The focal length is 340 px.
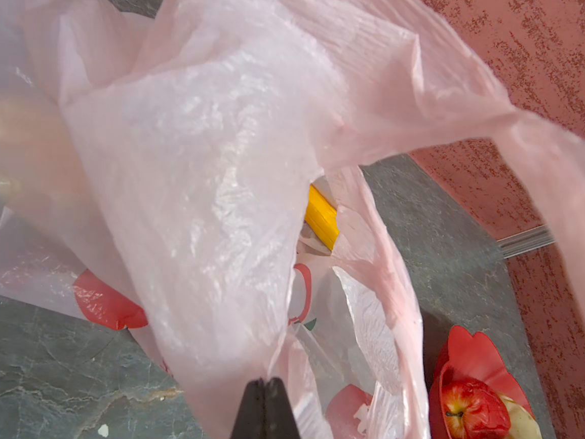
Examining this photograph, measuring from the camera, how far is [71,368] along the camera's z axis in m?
0.20

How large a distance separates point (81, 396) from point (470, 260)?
71.8 centimetres

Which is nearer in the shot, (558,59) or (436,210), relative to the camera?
(558,59)

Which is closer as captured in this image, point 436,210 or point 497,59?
point 497,59

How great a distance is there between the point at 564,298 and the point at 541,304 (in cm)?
4.5

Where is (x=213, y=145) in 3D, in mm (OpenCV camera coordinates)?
(-23, -20, 95)

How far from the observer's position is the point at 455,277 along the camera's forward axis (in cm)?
64.9

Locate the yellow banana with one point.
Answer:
(324, 217)

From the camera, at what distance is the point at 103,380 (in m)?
0.21

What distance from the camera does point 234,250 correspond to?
0.10 meters

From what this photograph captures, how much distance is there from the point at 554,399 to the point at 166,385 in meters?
0.85

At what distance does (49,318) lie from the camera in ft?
0.65

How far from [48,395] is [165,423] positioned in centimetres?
7.4

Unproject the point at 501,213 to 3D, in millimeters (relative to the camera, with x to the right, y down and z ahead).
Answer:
(503, -16, 876)

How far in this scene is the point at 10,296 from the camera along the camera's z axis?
18.8 cm

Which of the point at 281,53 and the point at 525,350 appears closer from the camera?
the point at 281,53

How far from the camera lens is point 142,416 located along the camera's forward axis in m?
0.22

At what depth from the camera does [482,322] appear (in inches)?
25.42
